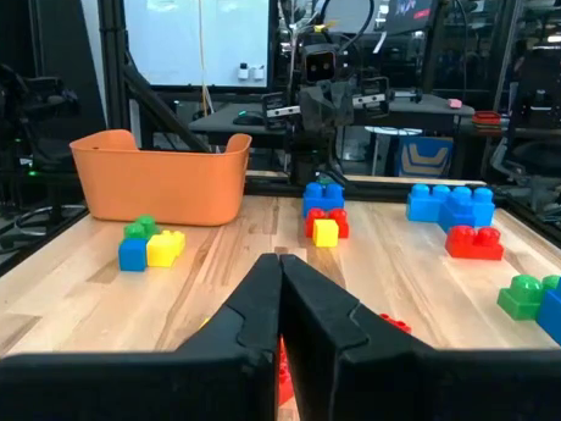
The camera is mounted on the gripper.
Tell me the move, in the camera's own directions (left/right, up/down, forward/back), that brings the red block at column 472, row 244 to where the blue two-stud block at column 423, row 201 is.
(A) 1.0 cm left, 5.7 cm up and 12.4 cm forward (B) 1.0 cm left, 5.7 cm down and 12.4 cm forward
A

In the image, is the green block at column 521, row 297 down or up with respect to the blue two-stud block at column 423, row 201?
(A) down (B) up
A

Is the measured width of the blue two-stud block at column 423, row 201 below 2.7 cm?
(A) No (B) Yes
A

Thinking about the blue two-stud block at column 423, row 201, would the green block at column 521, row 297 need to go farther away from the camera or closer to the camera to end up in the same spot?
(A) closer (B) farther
B

